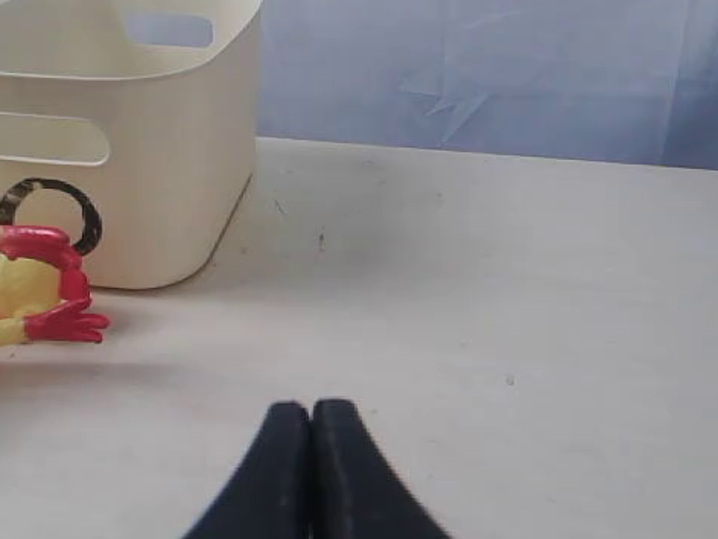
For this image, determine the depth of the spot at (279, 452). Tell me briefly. The depth is 97 mm.
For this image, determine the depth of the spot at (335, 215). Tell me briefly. The depth is 581 mm.
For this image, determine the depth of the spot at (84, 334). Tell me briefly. The depth is 412 mm.
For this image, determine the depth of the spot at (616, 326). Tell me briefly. The depth is 475 mm.
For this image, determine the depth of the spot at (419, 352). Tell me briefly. The depth is 442 mm.
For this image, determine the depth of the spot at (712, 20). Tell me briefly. The depth is 743 mm.
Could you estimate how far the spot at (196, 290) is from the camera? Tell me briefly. 484 mm or so.
